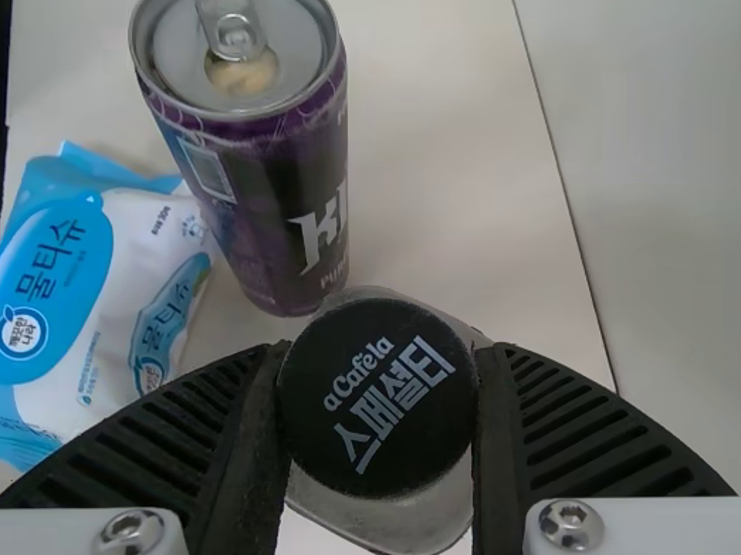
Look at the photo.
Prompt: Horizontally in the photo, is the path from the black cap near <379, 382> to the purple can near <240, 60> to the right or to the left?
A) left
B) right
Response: A

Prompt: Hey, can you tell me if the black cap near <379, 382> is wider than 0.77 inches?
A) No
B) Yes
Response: B

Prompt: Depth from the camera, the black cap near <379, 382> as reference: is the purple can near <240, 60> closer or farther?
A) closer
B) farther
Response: B

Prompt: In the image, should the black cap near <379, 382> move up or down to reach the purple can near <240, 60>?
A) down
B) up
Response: B

